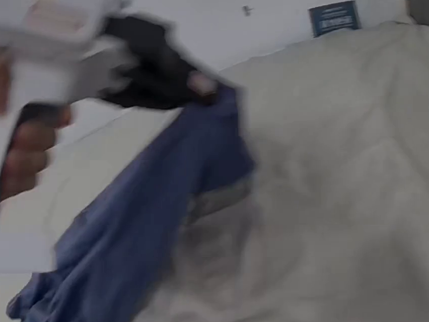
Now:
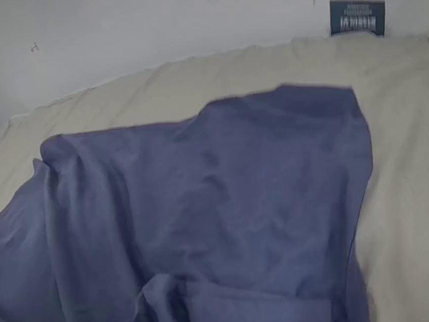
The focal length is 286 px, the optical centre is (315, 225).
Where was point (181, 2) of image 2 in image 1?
[184, 33]
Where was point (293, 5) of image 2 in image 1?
[279, 19]
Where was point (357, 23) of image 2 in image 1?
[335, 23]
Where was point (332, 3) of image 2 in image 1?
[311, 10]
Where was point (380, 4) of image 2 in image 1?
[351, 3]
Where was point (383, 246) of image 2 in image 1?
[389, 131]
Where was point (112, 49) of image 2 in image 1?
hidden
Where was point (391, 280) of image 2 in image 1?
[398, 145]
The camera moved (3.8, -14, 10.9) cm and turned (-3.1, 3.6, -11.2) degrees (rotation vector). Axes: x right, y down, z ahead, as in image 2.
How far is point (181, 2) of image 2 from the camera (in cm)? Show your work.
Match in image 1: (184, 33)
Lens distortion: too large to triangulate
Estimated depth ≈ 67.1 cm
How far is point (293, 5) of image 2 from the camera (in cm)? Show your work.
Match in image 1: (279, 19)
Lens distortion: too large to triangulate
Estimated depth ≈ 72.3 cm
